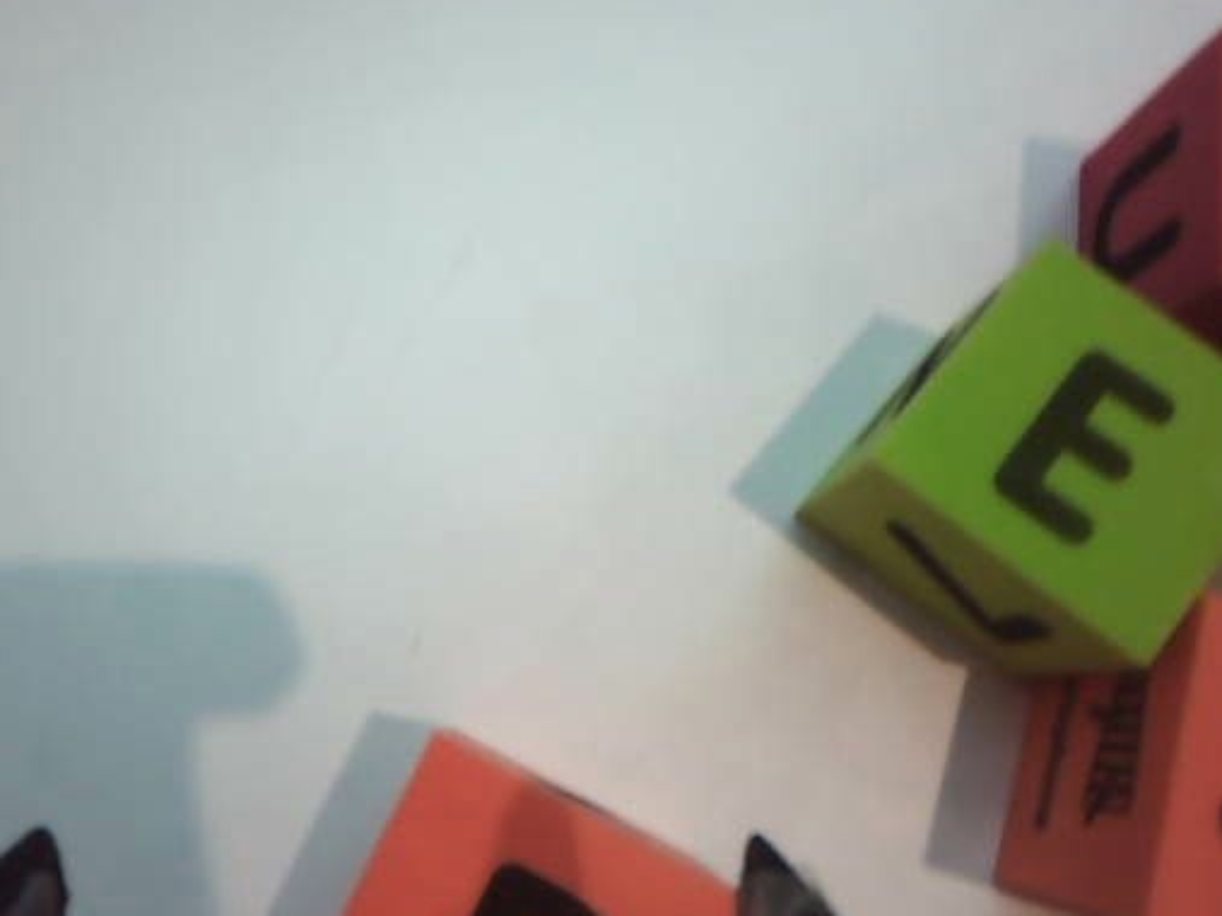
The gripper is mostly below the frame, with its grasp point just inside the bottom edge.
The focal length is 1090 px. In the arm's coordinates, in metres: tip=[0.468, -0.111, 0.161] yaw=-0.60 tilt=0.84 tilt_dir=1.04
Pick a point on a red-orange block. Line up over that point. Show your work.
Red-orange block: pixel (1134, 794)
Where the gripper would land: (465, 849)
Error right in the image: about 0.101 m
Error up in the image: about 0.011 m
Image right, in the arm's axes = (cos(yaw), sin(yaw)) = (cos(-0.60), sin(-0.60)) = (0.825, -0.565)
Image up, in the arm's axes = (-sin(yaw), cos(yaw)) = (0.565, 0.825)
Move = error right * image right + error up * image up = 0.101 * (0.825, -0.565) + 0.011 * (0.565, 0.825) = (0.090, -0.048) m
Goal = tip + move = (0.468, -0.111) + (0.090, -0.048) = (0.558, -0.159) m
Distance to move = sqrt(0.090^2 + (-0.048)^2) = 0.102 m
Lined up to begin with (within 0.02 m)? 0.102 >= 0.02, so no
